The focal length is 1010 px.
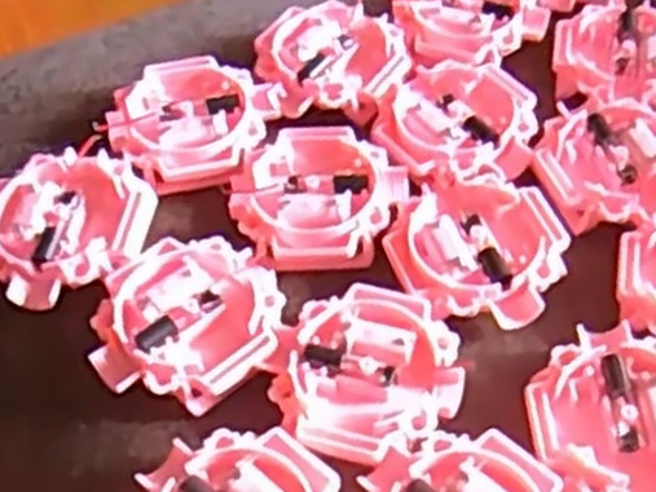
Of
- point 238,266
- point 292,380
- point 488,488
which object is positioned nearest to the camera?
point 488,488

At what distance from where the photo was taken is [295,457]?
0.267 meters

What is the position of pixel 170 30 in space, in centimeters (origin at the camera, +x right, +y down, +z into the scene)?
(-6.0, -8.2, 39.4)

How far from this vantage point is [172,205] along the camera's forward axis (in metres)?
0.338

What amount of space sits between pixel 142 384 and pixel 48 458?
3.6cm

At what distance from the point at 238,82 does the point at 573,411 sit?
0.161 meters

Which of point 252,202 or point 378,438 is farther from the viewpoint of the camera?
point 252,202

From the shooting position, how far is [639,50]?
1.157 ft

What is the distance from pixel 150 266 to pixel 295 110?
0.262 feet

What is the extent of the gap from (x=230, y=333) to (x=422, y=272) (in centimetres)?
6.0

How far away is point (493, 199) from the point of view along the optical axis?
316 millimetres

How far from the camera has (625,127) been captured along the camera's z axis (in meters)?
0.329

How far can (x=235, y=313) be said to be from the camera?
30.0cm

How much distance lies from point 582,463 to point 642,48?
0.165m

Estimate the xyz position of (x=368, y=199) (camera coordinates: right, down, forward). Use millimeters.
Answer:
(13, -14, 316)

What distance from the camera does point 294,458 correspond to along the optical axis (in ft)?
0.875

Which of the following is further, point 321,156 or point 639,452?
point 321,156

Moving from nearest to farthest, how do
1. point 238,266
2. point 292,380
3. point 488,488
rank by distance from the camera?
point 488,488, point 292,380, point 238,266

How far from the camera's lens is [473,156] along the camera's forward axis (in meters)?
0.325

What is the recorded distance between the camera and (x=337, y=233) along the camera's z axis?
0.309 meters

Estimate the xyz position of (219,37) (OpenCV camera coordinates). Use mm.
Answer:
(-41, -79, 392)

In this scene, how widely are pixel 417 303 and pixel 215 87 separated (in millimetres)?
115

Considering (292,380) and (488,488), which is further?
(292,380)
